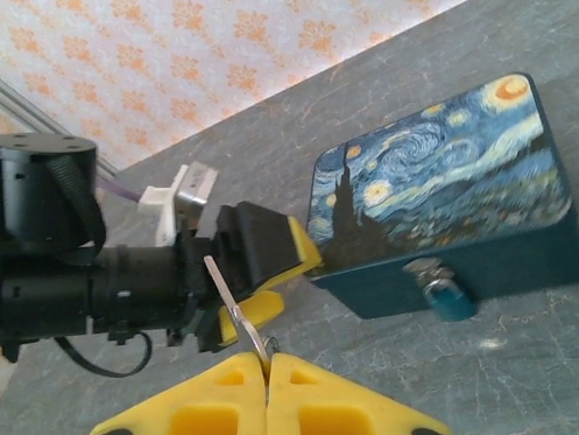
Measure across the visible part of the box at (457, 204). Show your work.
Physical size ≈ 15.9 cm
Opposite edges: (320, 249), (564, 171)
Size in pixels = √((564 - 320)² + (249 - 171)²) = 256 px
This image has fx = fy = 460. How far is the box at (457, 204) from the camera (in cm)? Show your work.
Depth = focal length · physical size / size in pixels = 460 · 15.9 / 256 = 28.6 cm
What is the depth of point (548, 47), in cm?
40.8
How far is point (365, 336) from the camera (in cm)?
35.6
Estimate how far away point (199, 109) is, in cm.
79.7
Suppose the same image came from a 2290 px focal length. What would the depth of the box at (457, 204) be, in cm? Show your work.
Depth = focal length · physical size / size in pixels = 2290 · 15.9 / 256 = 142.2 cm
